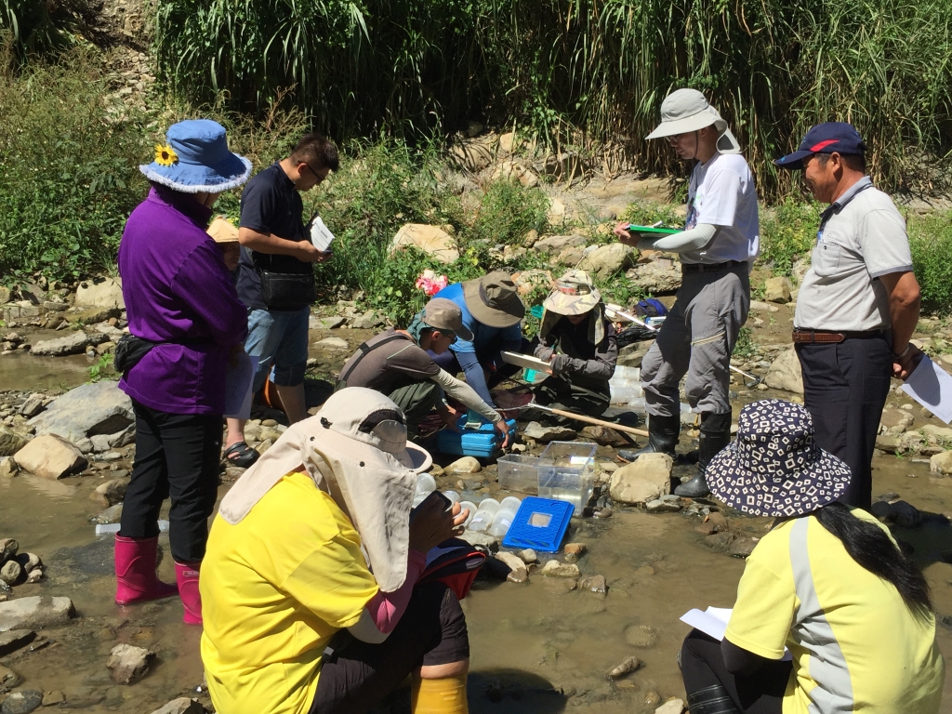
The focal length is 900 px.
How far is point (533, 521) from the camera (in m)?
4.301
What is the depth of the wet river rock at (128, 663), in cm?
315.6
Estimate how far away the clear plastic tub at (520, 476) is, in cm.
489.5
